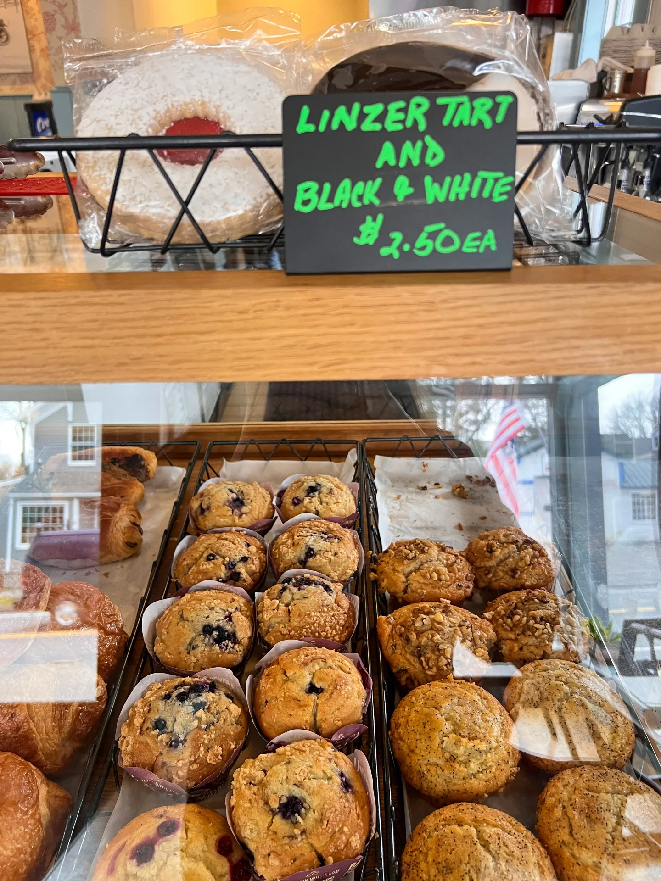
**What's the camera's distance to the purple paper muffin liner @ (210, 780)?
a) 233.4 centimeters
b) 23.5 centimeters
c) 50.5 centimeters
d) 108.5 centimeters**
c) 50.5 centimeters

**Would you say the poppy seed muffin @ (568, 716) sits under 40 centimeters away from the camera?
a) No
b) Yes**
a) No

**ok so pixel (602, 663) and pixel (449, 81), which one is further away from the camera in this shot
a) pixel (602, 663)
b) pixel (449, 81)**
a) pixel (602, 663)

